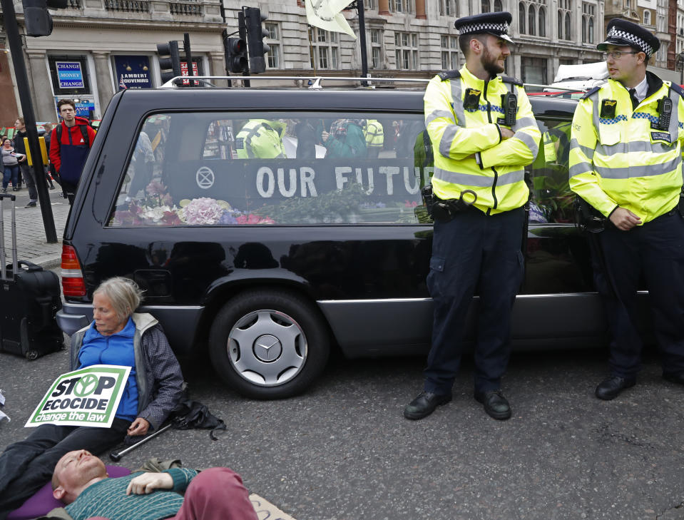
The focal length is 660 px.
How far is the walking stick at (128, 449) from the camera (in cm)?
318.6
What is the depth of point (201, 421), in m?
3.461
